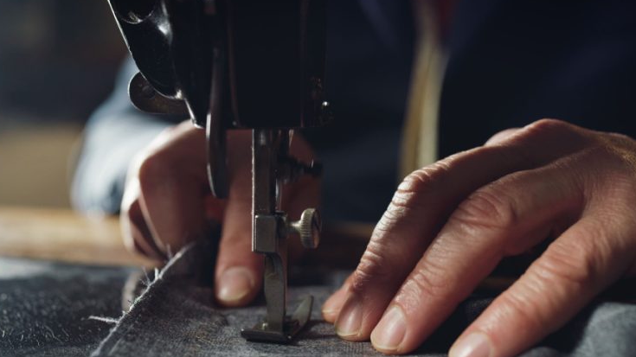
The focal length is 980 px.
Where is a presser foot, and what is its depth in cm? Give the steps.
Position in the image: (287, 328)
Edges: (248, 341), (311, 310)
Apparent size = √((311 − 248)² + (341 − 310)²) = 70 px
Actual size ≈ 2.0 cm
Distance = focal length × actual size ÷ apparent size = 980 × 2.0 ÷ 70 = 28.0 cm
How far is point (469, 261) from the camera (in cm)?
26.6
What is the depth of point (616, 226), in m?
0.265
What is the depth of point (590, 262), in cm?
25.9
